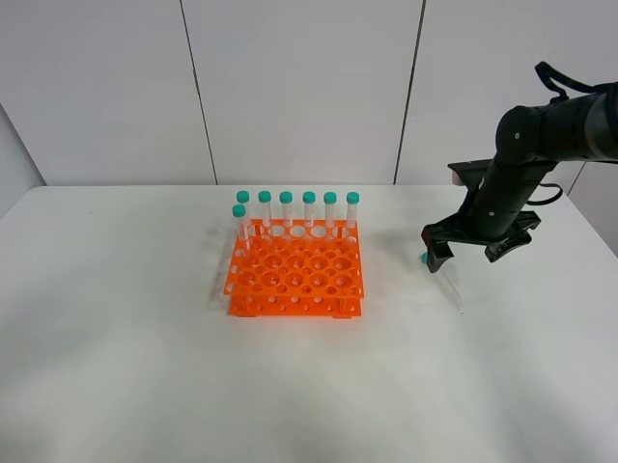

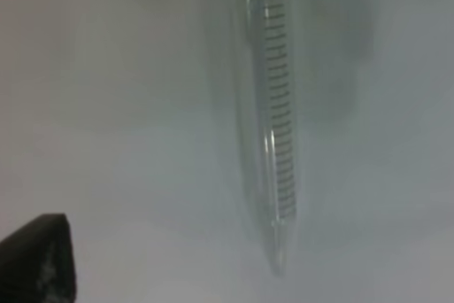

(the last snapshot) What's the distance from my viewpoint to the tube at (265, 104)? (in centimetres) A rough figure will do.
19
